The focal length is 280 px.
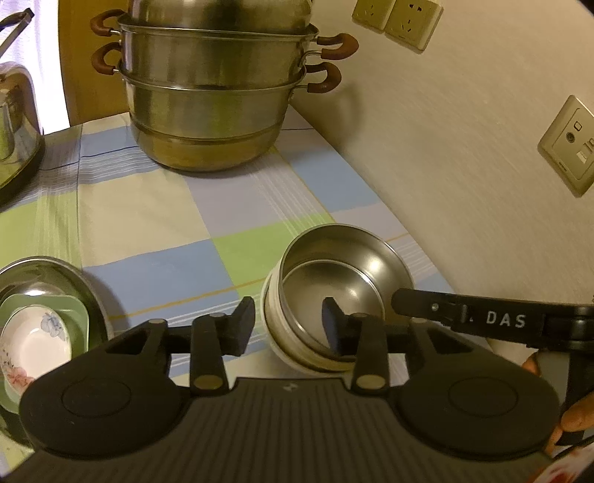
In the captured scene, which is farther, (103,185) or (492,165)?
(103,185)

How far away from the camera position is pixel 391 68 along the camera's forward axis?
375 millimetres

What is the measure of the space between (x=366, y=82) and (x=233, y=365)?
479 mm

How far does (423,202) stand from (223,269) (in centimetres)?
31.8

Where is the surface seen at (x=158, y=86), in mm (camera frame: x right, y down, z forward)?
(-156, -179, 267)

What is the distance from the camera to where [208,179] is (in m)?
0.393

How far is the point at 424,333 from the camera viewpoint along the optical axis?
82 millimetres

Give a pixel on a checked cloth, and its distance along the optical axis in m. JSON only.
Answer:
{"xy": [156, 207], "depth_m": 0.339}

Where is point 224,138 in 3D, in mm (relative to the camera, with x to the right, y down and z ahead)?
(-87, -129, 339)

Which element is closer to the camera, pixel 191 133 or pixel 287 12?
pixel 287 12

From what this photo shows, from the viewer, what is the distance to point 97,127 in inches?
16.06

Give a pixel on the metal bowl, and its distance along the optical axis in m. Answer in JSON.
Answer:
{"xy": [334, 268], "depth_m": 0.230}

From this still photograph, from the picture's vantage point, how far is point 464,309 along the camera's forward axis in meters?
0.137

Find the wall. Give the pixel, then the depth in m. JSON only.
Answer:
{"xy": [445, 148], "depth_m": 0.344}

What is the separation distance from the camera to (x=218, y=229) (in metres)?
0.343

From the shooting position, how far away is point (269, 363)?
10.20 inches

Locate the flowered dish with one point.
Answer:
(33, 341)

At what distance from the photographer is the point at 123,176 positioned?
356 mm

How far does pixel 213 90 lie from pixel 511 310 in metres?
0.342

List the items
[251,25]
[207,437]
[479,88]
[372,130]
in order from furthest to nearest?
[372,130], [479,88], [251,25], [207,437]

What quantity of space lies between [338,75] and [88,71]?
45.1 cm
